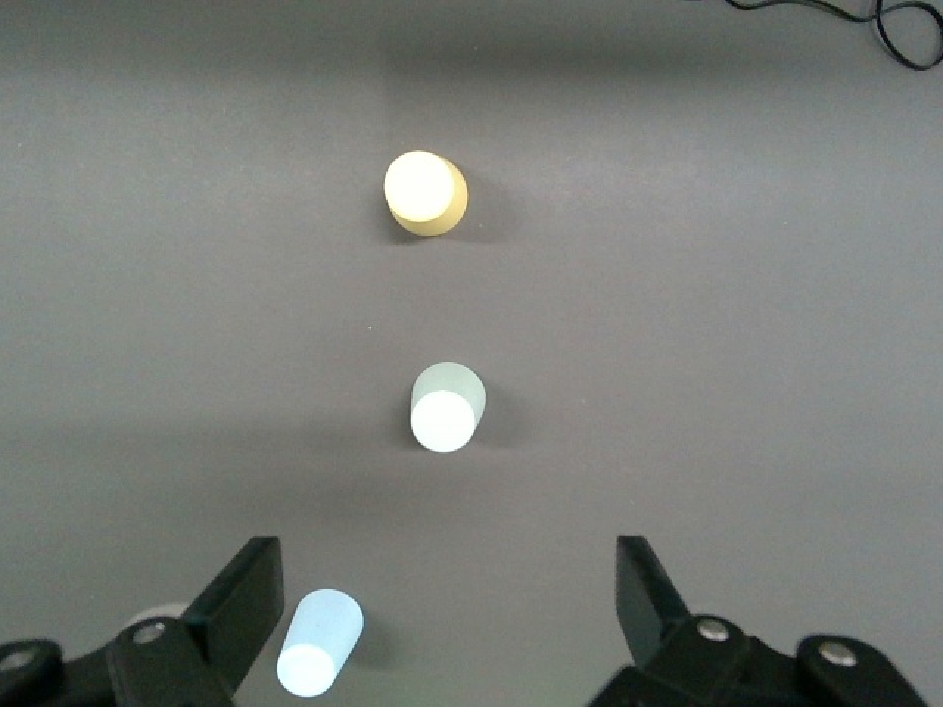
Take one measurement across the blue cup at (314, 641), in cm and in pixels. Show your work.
Physical span ≈ 6.5 cm
Edge pixels: (289, 629), (347, 658)
Span in the image = √((347 - 289)² + (658 - 629)²) = 65 px
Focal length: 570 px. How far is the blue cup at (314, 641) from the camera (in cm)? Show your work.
Distance from the camera = focal length · physical span / span in the image = 570 · 6.5 / 65 = 57.0 cm
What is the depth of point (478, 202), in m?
0.549
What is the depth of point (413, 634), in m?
0.629
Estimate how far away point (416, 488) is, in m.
0.599
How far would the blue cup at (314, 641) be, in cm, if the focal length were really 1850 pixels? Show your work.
Distance from the camera = focal length · physical span / span in the image = 1850 · 6.5 / 65 = 185.0 cm
